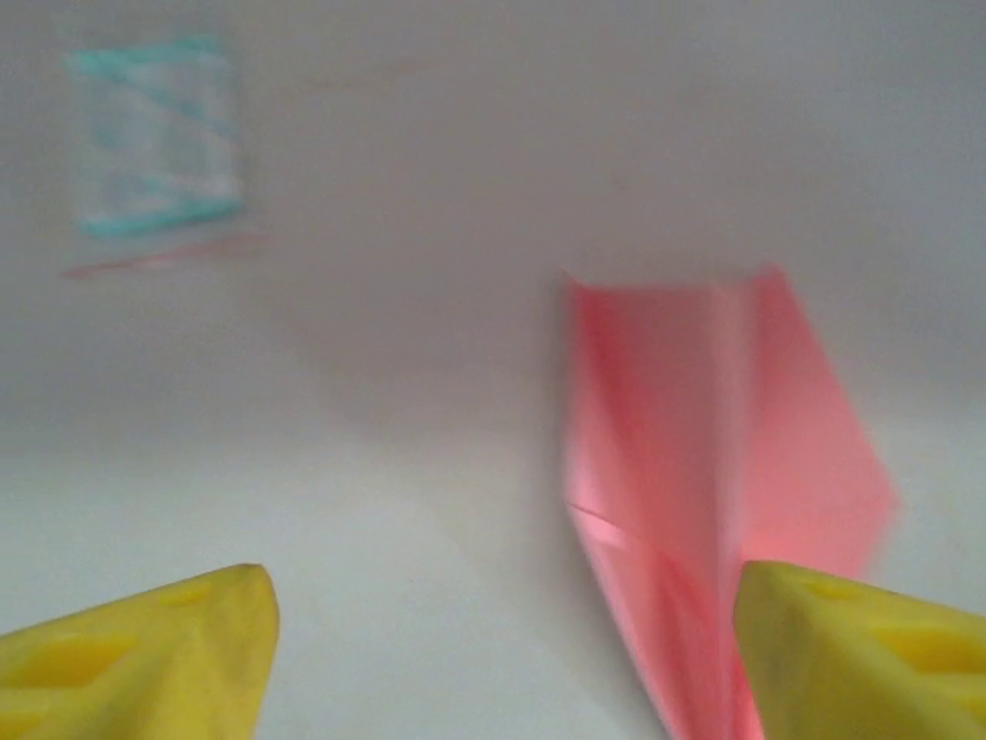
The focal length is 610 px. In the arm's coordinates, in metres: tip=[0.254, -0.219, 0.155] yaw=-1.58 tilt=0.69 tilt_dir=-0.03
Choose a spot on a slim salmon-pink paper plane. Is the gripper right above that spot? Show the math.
Slim salmon-pink paper plane: pixel (720, 454)
Spot straight below the gripper: (497, 548)
Offset right in the picture: about 0.088 m
Offset up in the picture: about 0.035 m
Picture right, in the arm's axes = (cos(yaw), sin(yaw)) = (cos(-1.58), sin(-1.58)) = (-0.009, -1.000)
Picture up, in the arm's axes = (-sin(yaw), cos(yaw)) = (1.000, -0.009)
Move = offset right * picture right + offset up * picture up = 0.088 * (-0.009, -1.000) + 0.035 * (1.000, -0.009) = (0.034, -0.088) m
Target = tip + move = (0.254, -0.219) + (0.034, -0.088) = (0.288, -0.307) m
Distance to move = sqrt(0.034^2 + (-0.088)^2) = 0.094 m
Lined up (within 0.02 m)? 0.094 >= 0.02, so no
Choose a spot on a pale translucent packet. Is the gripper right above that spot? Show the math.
Pale translucent packet: pixel (159, 196)
Spot straight below the gripper: (497, 548)
Offset right in the picture: about -0.145 m
Offset up in the picture: about 0.147 m
Picture right, in the arm's axes = (cos(yaw), sin(yaw)) = (cos(-1.58), sin(-1.58)) = (-0.009, -1.000)
Picture up, in the arm's axes = (-sin(yaw), cos(yaw)) = (1.000, -0.009)
Move = offset right * picture right + offset up * picture up = -0.145 * (-0.009, -1.000) + 0.147 * (1.000, -0.009) = (0.148, 0.144) m
Target = tip + move = (0.254, -0.219) + (0.148, 0.144) = (0.402, -0.075) m
Distance to move = sqrt(0.148^2 + 0.144^2) = 0.206 m
Lined up (within 0.02 m)? 0.206 >= 0.02, so no
